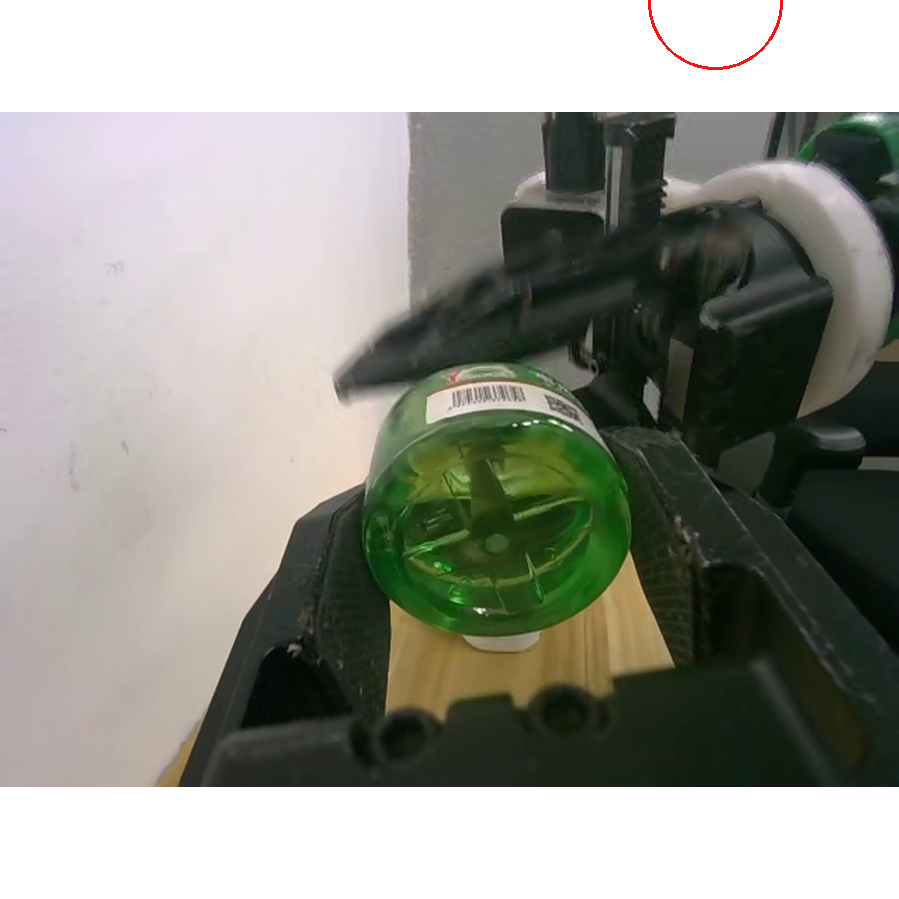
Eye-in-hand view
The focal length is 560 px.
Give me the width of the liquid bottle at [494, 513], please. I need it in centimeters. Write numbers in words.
Four centimetres
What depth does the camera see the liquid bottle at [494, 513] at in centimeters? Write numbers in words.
Nine centimetres
